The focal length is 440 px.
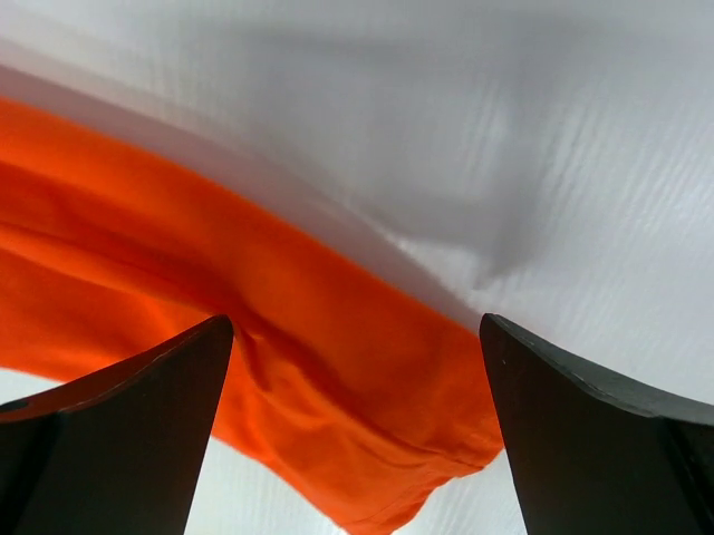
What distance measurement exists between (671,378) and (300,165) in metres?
0.164

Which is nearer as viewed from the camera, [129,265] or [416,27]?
[416,27]

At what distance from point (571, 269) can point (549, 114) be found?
55 millimetres

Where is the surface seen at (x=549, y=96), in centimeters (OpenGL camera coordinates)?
(5.6, 5.2, -12.6)

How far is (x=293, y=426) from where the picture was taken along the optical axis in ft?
0.568

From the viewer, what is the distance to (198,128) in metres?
0.146

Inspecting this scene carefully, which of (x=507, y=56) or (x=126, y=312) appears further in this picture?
(x=126, y=312)

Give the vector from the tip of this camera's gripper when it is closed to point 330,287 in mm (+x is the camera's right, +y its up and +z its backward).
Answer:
(-8, 13, -1)

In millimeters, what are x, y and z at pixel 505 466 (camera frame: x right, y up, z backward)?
(71, -93, -209)

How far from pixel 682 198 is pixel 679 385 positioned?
0.266 feet

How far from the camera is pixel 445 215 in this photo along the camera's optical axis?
14.9cm

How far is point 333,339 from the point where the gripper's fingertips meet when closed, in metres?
0.012

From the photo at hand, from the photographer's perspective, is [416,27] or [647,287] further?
[647,287]

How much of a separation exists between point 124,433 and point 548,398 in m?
0.091

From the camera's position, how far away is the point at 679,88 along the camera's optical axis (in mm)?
121

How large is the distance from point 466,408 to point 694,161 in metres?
0.109

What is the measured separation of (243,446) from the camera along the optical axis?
188 mm

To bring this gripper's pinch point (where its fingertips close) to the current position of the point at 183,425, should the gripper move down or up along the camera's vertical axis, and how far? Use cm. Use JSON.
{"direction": "down", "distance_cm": 2.2}

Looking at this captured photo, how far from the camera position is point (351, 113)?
136 millimetres

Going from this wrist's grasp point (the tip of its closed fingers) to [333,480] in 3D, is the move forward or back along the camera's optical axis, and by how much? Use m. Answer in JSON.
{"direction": "forward", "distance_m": 0.033}

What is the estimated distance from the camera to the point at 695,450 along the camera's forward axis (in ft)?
0.184

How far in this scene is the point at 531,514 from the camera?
110mm

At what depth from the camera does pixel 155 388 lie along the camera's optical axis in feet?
0.317

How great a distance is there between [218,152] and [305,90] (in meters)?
0.038

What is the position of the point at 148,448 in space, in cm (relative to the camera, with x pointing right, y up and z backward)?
(-4.6, -3.8, -9.4)
